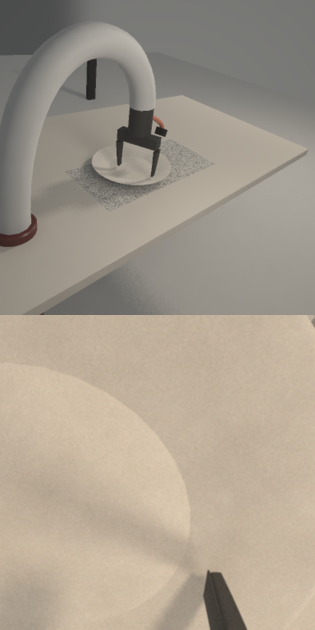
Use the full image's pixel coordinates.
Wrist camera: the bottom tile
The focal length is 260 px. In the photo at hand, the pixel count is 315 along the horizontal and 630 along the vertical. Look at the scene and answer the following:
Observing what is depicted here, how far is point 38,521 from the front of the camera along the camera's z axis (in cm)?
11.1

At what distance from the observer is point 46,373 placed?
0.277 feet

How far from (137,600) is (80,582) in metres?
0.031

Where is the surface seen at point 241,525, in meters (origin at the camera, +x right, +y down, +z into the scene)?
(0.034, 0.021, 0.106)

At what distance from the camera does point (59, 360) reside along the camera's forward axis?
0.268 feet

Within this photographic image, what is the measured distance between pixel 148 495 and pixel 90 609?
0.254 ft

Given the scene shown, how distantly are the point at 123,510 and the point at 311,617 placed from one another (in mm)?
126

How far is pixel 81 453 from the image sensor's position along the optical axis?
97mm

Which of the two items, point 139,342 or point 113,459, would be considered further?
point 113,459

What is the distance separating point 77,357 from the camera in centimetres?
8.1

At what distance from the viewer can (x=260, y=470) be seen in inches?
3.64

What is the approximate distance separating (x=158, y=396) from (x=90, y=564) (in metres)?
0.085

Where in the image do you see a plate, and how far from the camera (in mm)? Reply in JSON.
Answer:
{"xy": [134, 467], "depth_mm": 101}

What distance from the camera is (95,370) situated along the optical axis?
8.3cm

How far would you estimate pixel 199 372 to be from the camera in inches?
3.09

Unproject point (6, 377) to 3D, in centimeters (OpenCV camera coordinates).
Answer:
(-5.1, -3.2, 8.4)

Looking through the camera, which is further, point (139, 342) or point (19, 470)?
point (19, 470)
